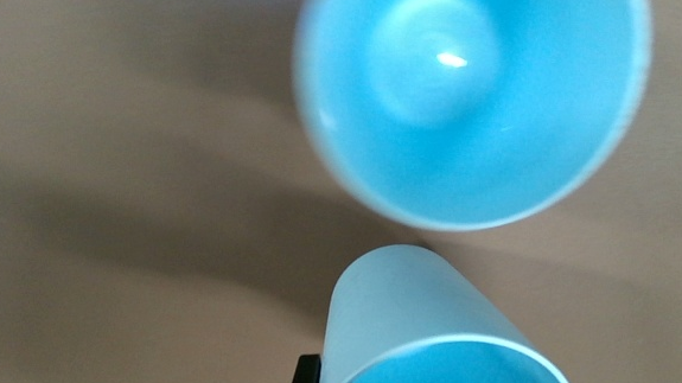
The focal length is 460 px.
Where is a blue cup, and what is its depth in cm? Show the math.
Position in the image: (472, 57)
Endpoints: (294, 77), (645, 77)
Size in the image = 645 - 294 = 351 px
Real size: about 13.9 cm
Distance from the camera = focal length * real size / size in the image = 460 * 13.9 / 351 = 18.2 cm
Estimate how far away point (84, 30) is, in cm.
18.6
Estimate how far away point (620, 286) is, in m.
0.212
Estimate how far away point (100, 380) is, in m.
0.248
